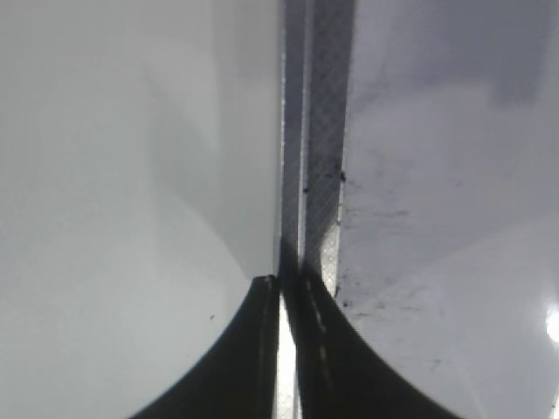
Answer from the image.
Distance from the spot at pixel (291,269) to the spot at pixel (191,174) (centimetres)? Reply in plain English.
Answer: Close to 3.6 cm.
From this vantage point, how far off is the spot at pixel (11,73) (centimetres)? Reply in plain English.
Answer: Roughly 10.0 cm from the viewpoint.
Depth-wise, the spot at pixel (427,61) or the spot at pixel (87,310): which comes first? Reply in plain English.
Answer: The spot at pixel (427,61), it seems.
